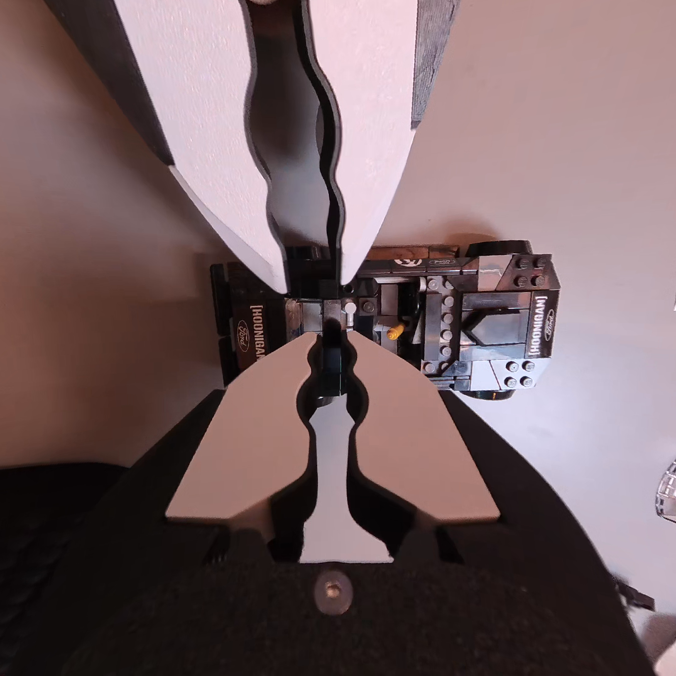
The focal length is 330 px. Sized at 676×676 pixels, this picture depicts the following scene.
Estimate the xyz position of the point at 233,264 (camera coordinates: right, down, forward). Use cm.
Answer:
(-4.6, -3.2, 14.9)

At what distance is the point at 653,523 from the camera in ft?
0.741

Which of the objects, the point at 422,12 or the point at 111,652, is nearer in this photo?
the point at 111,652

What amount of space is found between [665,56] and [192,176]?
0.759 feet

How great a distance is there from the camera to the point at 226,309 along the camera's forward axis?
0.500 feet

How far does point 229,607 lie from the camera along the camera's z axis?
0.045 metres

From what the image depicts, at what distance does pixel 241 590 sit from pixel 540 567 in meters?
0.049

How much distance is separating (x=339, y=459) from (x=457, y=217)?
0.150 meters

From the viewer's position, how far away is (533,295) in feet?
0.521

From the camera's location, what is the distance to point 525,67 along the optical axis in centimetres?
16.9

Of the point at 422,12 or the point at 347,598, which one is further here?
the point at 422,12

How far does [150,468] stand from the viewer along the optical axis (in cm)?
7.1

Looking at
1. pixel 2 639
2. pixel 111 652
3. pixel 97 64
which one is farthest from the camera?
pixel 2 639

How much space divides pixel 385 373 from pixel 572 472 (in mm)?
192

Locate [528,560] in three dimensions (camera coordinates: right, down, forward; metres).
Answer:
(0.032, 0.038, 0.055)

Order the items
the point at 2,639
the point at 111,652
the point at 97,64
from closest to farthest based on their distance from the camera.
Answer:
the point at 111,652, the point at 97,64, the point at 2,639

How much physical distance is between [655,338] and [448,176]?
156mm

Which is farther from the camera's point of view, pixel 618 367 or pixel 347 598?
pixel 618 367

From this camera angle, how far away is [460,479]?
0.069 meters

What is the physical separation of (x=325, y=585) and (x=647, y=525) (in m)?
0.292

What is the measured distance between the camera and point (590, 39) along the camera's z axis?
0.555 feet

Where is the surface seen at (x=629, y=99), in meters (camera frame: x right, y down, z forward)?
(0.143, -0.117, 0.175)

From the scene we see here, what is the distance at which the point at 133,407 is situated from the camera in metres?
0.181
